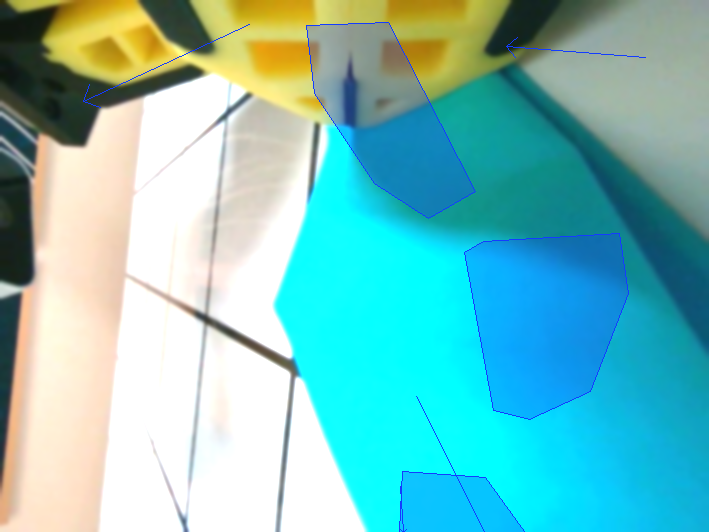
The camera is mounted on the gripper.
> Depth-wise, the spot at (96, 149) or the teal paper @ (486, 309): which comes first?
Looks like the teal paper @ (486, 309).
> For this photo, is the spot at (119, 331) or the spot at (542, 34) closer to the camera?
The spot at (542, 34) sits closer.
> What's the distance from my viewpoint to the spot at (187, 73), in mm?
Roughly 127 millimeters from the viewpoint.
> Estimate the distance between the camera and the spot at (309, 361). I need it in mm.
Estimated at 111 millimeters.
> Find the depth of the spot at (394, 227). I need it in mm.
Roughly 83 millimeters.
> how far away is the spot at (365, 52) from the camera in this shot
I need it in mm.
I'd say 64 millimeters.
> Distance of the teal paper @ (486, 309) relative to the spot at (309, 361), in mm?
I'd say 58 millimeters.
